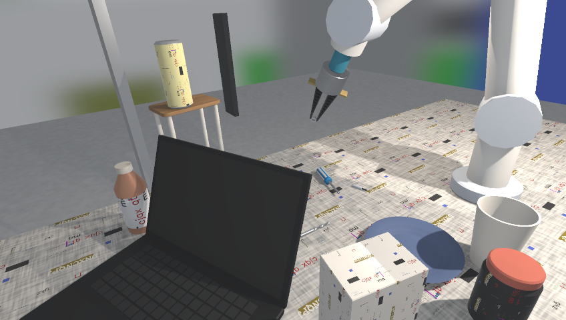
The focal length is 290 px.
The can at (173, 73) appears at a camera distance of 0.584 m.
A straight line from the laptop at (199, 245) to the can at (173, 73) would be 0.340 m long.
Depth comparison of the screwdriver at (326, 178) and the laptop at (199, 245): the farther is the screwdriver.
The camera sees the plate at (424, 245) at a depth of 0.540 m.
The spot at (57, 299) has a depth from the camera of 0.461 m.
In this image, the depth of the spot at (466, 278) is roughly 0.477 m.
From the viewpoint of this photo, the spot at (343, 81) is 0.745 m away.
